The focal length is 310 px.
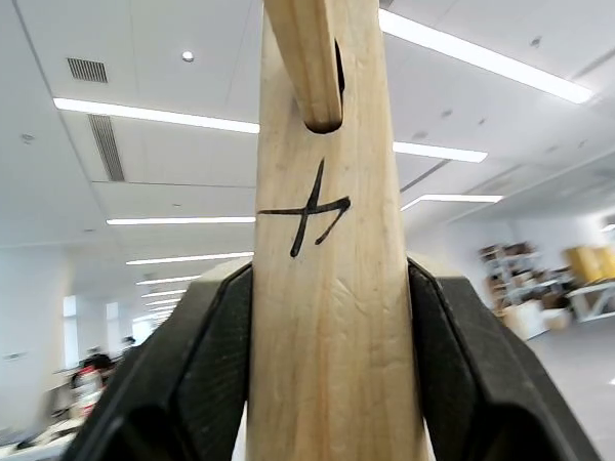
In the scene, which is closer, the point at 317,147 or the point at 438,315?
the point at 438,315

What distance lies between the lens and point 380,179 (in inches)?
3.45

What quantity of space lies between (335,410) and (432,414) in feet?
0.071

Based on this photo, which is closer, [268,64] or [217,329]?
[217,329]

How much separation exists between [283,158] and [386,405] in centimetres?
7.1

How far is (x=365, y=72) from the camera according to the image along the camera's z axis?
0.098 metres

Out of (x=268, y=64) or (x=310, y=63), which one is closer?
(x=310, y=63)

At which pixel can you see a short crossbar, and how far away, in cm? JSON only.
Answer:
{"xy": [304, 44], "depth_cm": 7.0}

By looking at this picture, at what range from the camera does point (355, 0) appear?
10.9cm

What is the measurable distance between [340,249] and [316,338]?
24mm

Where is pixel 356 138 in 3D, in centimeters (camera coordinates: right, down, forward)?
(1.4, -2.7, 9.1)

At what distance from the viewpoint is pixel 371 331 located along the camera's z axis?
74 millimetres

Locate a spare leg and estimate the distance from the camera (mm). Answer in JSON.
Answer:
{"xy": [328, 187], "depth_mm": 87}

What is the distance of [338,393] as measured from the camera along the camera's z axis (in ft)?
0.236

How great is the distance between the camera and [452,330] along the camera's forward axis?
5.8 centimetres

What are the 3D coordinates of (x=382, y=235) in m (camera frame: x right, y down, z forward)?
(0.020, 0.001, 0.083)

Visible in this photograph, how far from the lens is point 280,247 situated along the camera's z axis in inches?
3.39

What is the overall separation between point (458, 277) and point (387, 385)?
31 millimetres

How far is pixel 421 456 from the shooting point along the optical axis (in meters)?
0.067
